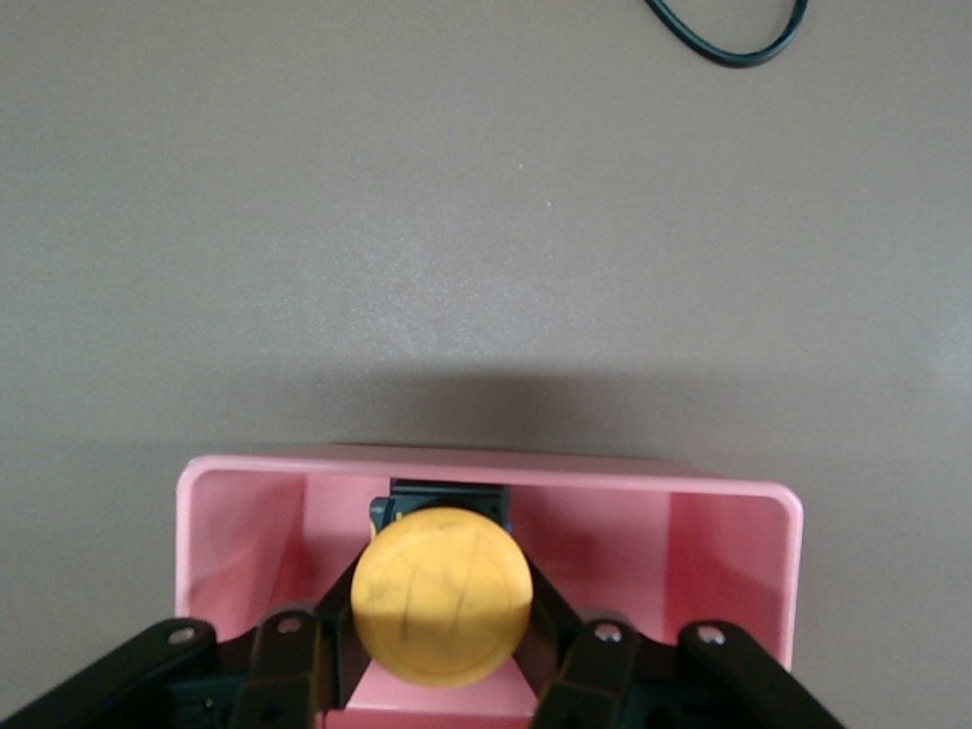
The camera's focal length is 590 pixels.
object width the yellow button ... 3.8 centimeters
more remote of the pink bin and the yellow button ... the pink bin
